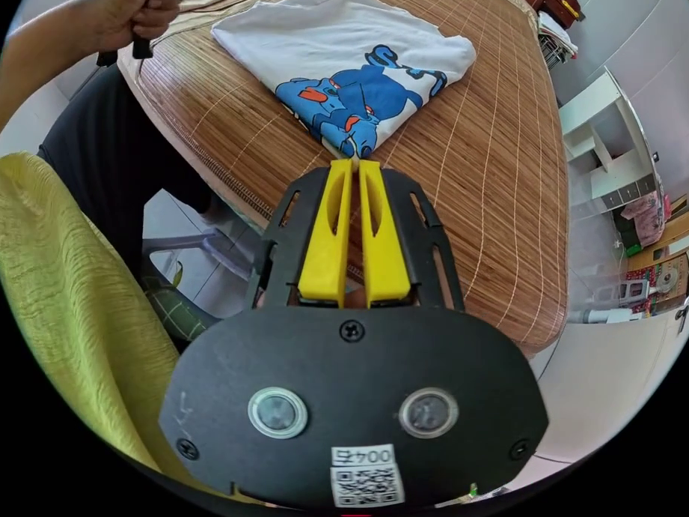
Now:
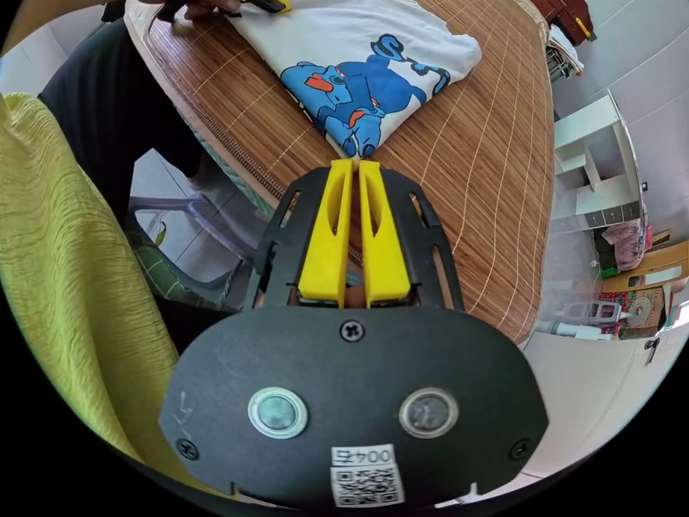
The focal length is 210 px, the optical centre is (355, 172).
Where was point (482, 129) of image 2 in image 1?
[489, 133]
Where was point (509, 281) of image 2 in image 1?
[534, 286]
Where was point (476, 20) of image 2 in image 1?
[466, 21]
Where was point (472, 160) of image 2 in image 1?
[484, 168]
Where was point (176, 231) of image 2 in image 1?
[193, 269]
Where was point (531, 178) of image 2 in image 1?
[545, 175]
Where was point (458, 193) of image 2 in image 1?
[474, 205]
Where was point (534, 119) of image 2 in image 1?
[539, 113]
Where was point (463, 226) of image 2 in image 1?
[483, 240]
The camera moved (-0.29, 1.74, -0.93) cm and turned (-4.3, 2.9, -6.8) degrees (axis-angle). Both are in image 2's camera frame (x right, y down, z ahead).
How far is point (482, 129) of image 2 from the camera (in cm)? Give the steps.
Same point in image 1: (489, 133)
Lens distortion: too large to triangulate
Depth ≈ 47.1 cm
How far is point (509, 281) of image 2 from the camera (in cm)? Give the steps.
Same point in image 1: (534, 286)
Lens distortion: too large to triangulate
Depth ≈ 31.6 cm
